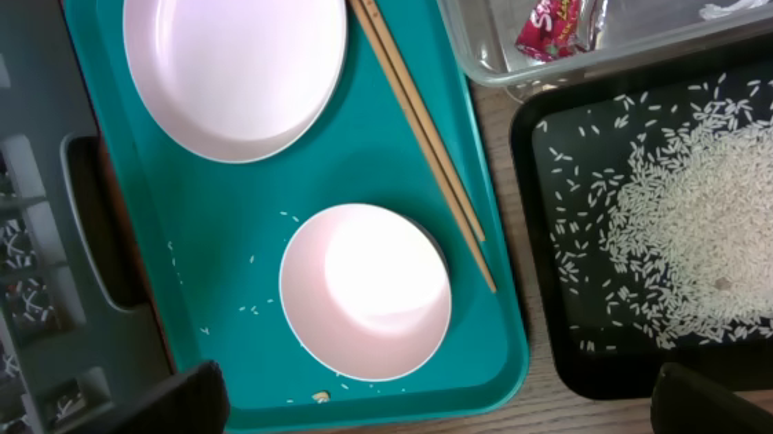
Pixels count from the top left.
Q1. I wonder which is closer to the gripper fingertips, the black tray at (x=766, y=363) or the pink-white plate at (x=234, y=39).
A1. the black tray

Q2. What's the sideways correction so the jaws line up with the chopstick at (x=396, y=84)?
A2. 0.029 m left

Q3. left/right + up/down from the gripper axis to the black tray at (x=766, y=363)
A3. 0.198 m right, 0.117 m down

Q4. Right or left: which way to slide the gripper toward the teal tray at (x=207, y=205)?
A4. left

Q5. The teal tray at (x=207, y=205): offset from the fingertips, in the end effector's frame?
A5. 0.191 m left, 0.068 m down, 0.266 m forward

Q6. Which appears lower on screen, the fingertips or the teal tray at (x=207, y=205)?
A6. the fingertips

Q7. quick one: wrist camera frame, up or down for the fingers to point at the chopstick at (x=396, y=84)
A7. up

